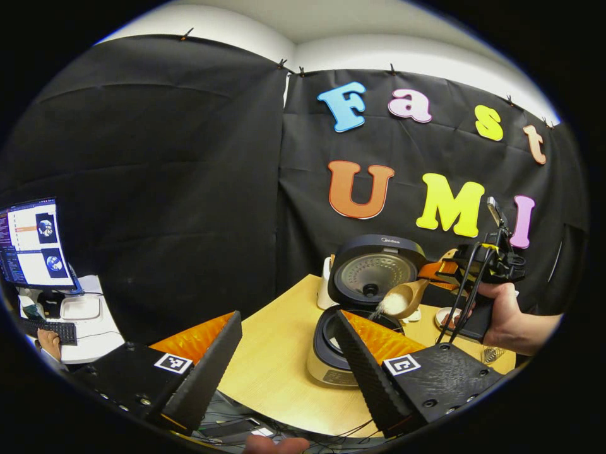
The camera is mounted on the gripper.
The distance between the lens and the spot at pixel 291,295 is 0.75m.
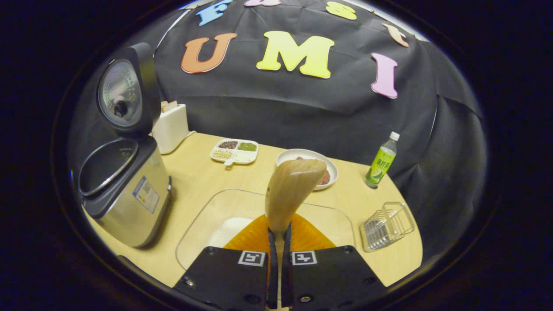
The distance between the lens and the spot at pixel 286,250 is 0.07m.
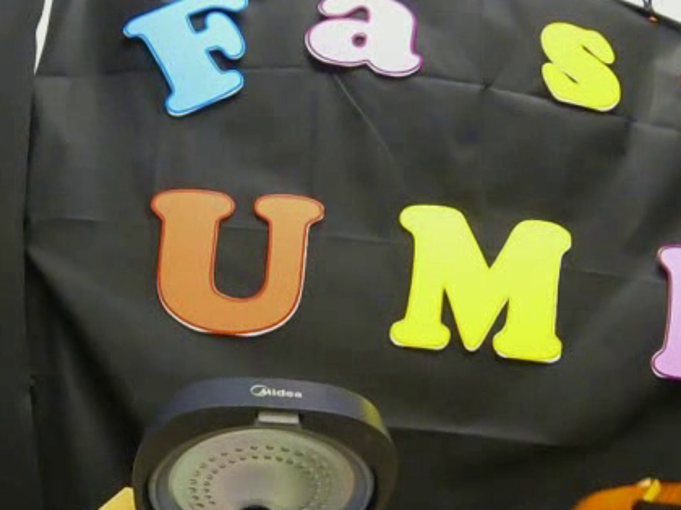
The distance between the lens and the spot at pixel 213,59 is 0.97m.
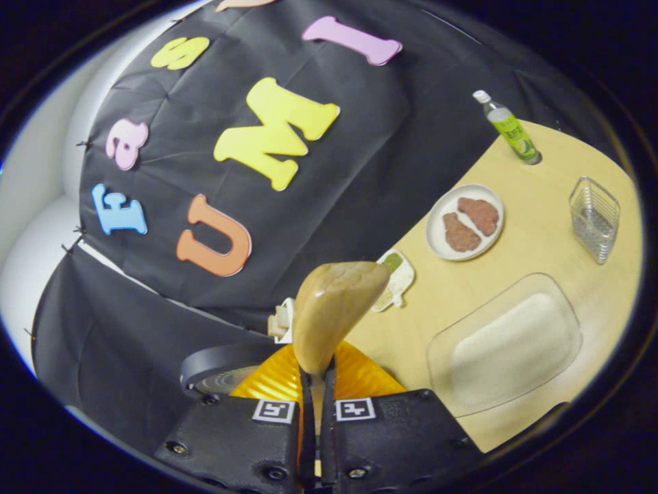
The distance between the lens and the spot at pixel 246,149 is 0.60m.
